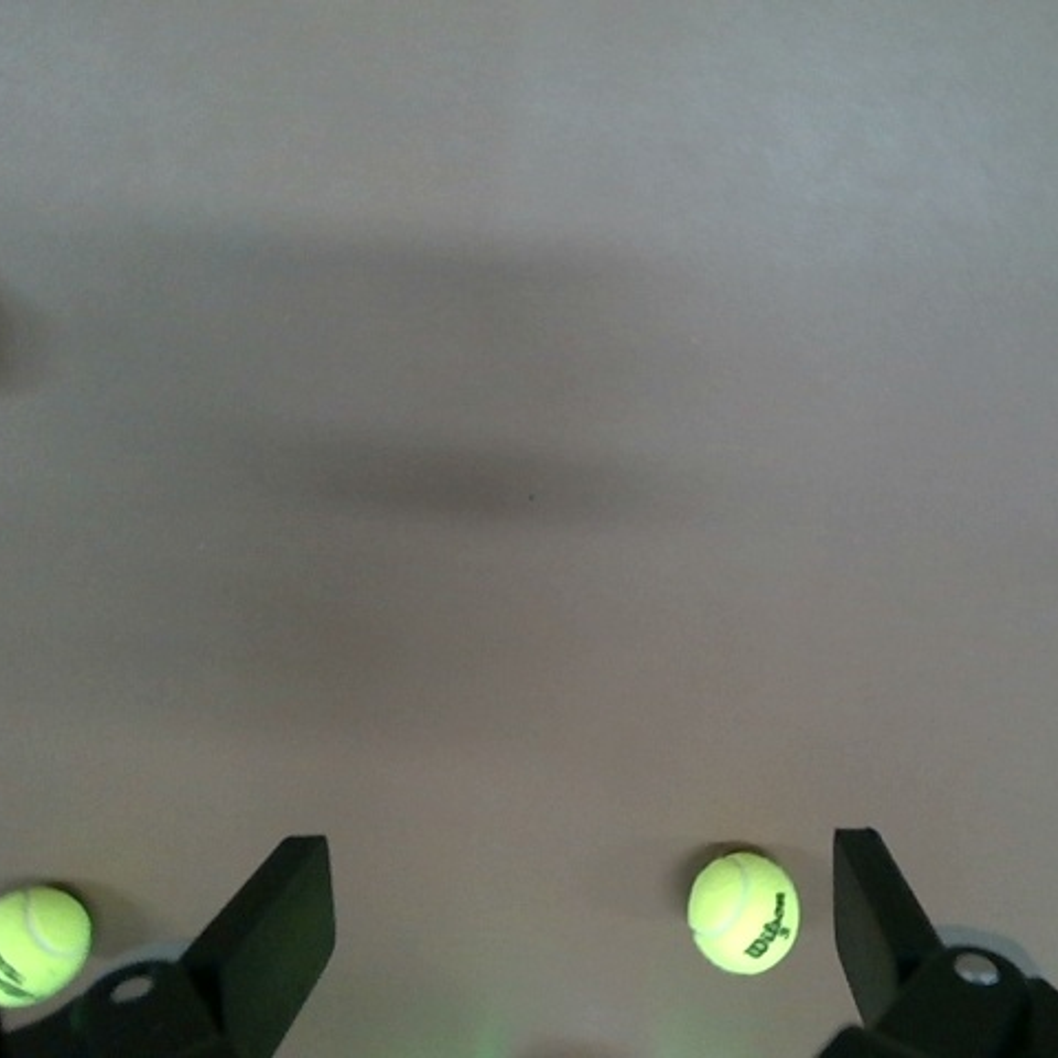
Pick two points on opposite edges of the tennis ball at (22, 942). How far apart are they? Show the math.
Physical size ≈ 7.0 cm
Edge pixels: (0, 898), (49, 996)
Apparent size = √((49 - 0)² + (996 - 898)²) = 110 px
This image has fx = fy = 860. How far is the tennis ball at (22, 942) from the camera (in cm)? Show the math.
Distance = focal length × physical size / apparent size = 860 × 7.0 / 110 = 54.7 cm
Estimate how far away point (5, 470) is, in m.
0.46
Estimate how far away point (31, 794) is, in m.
0.54
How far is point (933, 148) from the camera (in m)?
0.39
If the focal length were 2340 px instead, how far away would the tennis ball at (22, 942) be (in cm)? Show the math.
Distance = focal length × physical size / apparent size = 2340 × 7.0 / 110 = 148.9 cm
